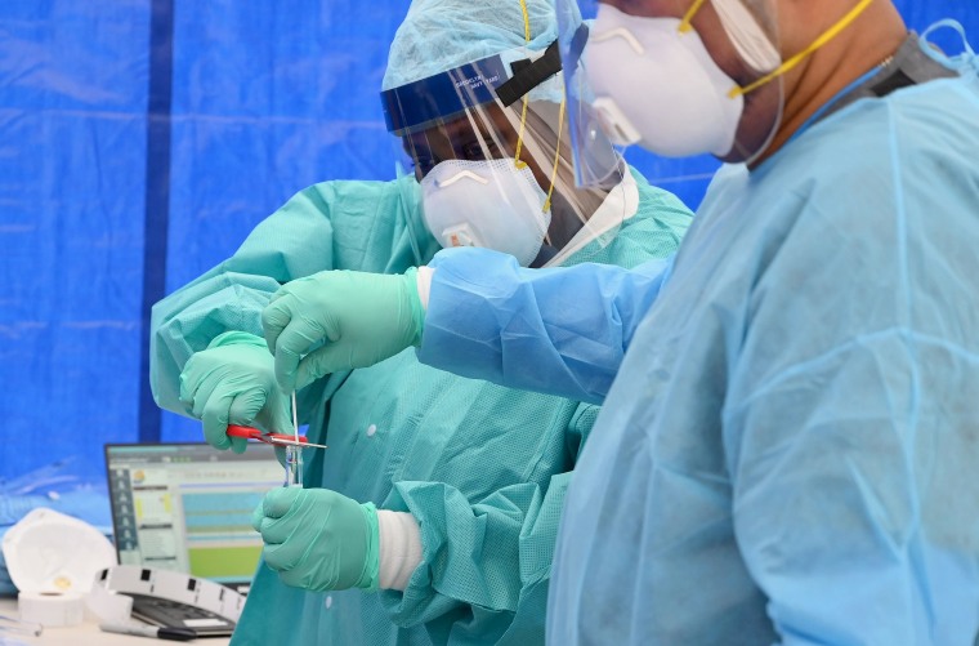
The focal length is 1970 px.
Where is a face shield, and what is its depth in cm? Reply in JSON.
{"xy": [500, 159], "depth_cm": 197.4}
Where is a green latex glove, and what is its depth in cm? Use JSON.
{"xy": [340, 323], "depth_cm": 179.7}
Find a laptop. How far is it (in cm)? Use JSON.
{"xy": [188, 515], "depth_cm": 266.6}
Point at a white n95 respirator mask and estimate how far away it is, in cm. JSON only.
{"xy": [486, 206], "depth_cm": 197.5}
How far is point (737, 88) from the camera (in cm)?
139.4
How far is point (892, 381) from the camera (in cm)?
129.9
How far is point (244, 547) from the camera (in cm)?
268.8
